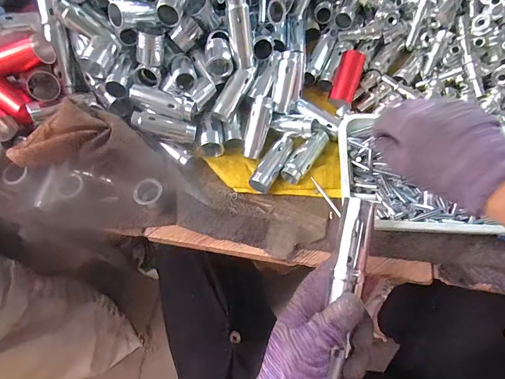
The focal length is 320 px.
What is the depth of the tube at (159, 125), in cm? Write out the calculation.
Edge pixels: (130, 117), (195, 136)
Actual size ≈ 7.5 cm
Size in the image = √((195 − 130)² + (136 − 117)²) = 68 px
Depth = focal length × actual size / size in the image = 320 × 7.5 / 68 = 35.3 cm
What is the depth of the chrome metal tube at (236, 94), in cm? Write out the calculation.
Edge pixels: (254, 66), (220, 119)
Actual size ≈ 7.3 cm
Size in the image = √((254 − 220)² + (119 − 66)²) = 63 px
Depth = focal length × actual size / size in the image = 320 × 7.3 / 63 = 37.1 cm
